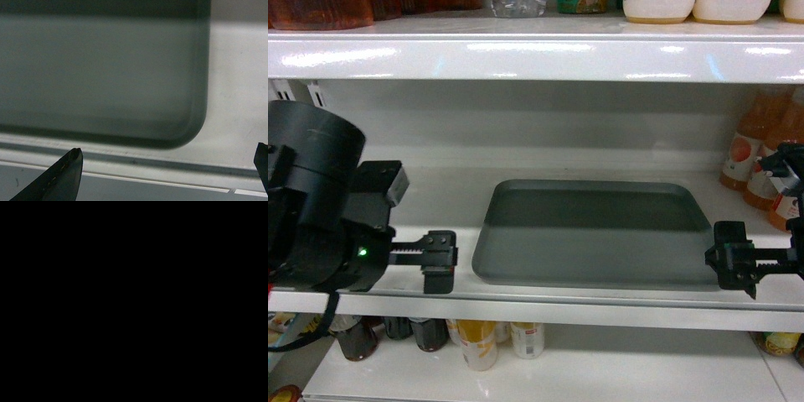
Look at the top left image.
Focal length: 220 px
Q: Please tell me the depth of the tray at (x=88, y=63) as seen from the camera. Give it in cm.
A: It's 21cm away.
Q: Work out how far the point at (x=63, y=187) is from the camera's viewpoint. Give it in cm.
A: Maybe 8cm.
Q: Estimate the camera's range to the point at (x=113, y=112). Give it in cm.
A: That's 18cm.
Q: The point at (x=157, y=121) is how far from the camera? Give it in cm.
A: I'd estimate 18cm.
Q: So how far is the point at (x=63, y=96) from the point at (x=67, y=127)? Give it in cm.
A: Roughly 3cm in a straight line.
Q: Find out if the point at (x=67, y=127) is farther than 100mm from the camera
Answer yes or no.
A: Yes.
